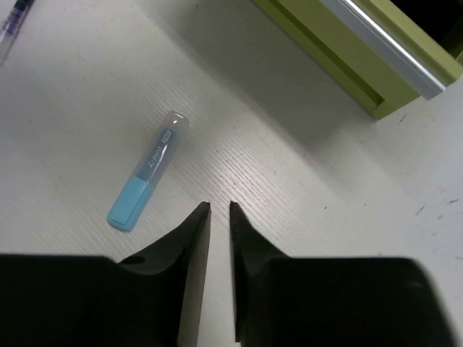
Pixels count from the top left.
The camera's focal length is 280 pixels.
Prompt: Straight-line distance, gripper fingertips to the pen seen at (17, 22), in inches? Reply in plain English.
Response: About 11.3 in.

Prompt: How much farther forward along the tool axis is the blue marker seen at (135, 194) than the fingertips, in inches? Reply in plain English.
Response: Approximately 2.4 in.

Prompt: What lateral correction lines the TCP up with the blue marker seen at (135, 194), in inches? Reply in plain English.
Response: Probably 3.1 in left.

